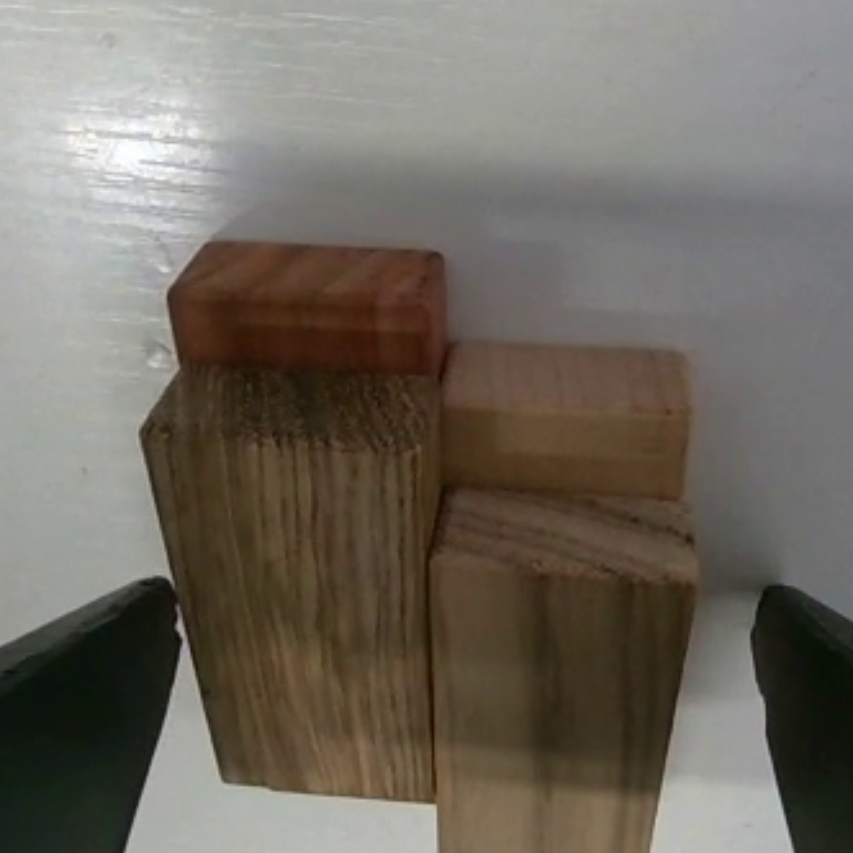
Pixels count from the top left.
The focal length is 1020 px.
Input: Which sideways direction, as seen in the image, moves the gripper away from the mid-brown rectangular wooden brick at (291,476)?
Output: right
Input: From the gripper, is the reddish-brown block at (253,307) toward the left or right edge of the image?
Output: left
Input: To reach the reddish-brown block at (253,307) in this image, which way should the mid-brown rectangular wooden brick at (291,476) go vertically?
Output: up
